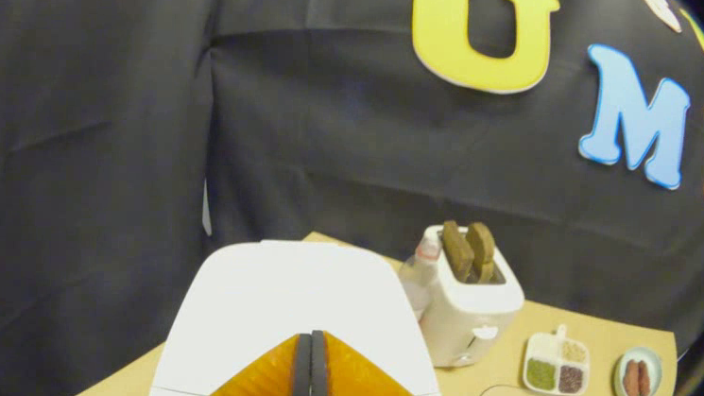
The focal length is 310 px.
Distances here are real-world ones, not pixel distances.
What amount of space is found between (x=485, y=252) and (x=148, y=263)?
831 mm

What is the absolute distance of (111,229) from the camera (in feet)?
1.895

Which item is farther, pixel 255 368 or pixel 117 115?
pixel 117 115

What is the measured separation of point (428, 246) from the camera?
392 millimetres

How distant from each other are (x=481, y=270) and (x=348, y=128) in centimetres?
46.0

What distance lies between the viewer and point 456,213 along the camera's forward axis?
2.220ft

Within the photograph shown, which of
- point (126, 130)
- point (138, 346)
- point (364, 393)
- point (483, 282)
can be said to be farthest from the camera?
point (138, 346)

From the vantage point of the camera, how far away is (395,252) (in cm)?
75.4

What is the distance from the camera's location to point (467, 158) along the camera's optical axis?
629 mm

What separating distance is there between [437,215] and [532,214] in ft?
0.769

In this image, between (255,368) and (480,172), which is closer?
(255,368)

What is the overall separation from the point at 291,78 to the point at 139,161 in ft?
1.482

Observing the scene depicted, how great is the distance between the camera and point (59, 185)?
430 mm

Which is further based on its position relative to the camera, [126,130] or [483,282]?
[126,130]

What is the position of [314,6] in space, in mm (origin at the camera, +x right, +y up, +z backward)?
(-70, 532, -594)

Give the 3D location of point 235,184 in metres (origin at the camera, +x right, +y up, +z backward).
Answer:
(-0.339, 0.046, -0.837)

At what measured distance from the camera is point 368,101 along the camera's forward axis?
2.131ft

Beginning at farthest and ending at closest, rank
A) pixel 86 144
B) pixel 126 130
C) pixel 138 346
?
pixel 138 346, pixel 126 130, pixel 86 144

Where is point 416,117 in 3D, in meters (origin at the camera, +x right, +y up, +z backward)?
(0.144, 0.198, -0.631)

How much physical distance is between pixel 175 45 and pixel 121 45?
158 mm

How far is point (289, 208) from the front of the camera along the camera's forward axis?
0.803m

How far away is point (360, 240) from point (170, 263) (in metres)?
0.574

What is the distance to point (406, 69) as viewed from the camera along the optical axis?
0.595m
